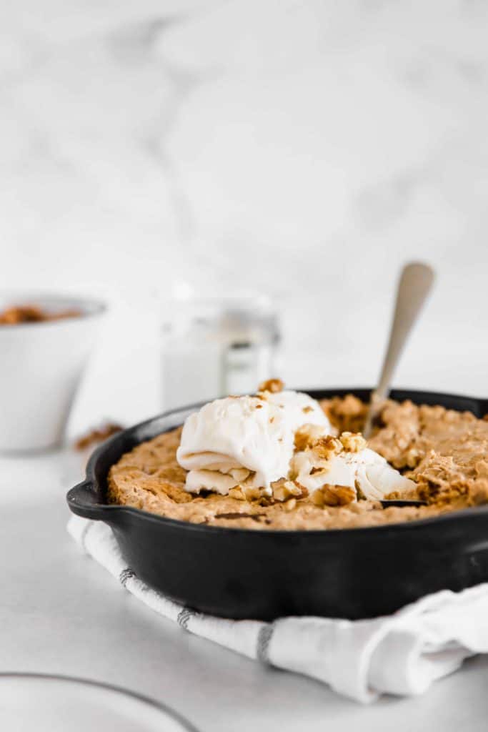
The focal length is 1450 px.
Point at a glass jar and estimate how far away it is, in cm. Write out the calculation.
Pixel: (216, 348)
Edge pixels: (162, 379), (275, 314)
Size in the image = √((275 - 162)² + (379 - 314)²) = 130 px
Real size ≈ 8.5 cm
Distance from the camera = focal length × real size / size in the image = 1450 × 8.5 / 130 = 94.8 cm
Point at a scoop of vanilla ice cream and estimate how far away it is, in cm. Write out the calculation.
Pixel: (244, 439)
Edge pixels: (182, 466), (319, 407)
Size in the image = √((319 - 182)² + (466 - 407)²) = 149 px
Real size ≈ 7.3 cm
Distance from the camera = focal length × real size / size in the image = 1450 × 7.3 / 149 = 71.0 cm
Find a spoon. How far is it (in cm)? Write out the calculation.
Pixel: (398, 339)
Edge pixels: (383, 506), (416, 262)
Size in the image = √((416 - 383)² + (506 - 262)²) = 246 px
Real size ≈ 14.3 cm
Distance from the camera = focal length × real size / size in the image = 1450 × 14.3 / 246 = 84.3 cm
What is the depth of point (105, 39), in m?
1.02
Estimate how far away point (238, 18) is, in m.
1.03
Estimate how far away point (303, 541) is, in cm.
61.0
